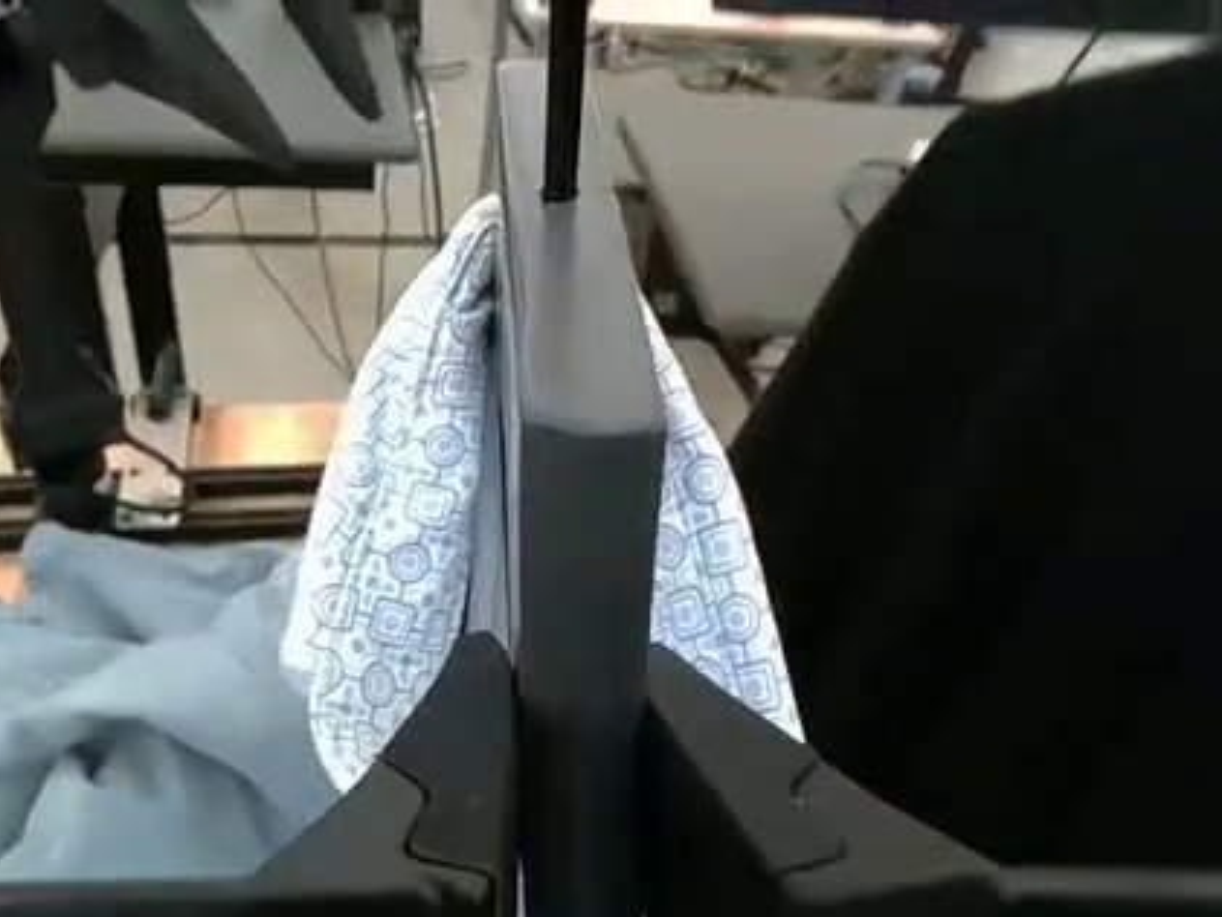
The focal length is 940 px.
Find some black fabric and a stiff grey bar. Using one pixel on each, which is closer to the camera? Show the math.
Black fabric: pixel (1084, 520), depth ≈ 36.3 cm
Stiff grey bar: pixel (581, 401), depth ≈ 8.1 cm
Compare the depths: 8.1 < 36.3
Closer: stiff grey bar
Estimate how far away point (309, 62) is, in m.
1.116
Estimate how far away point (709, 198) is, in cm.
95.8
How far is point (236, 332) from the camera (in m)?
2.328
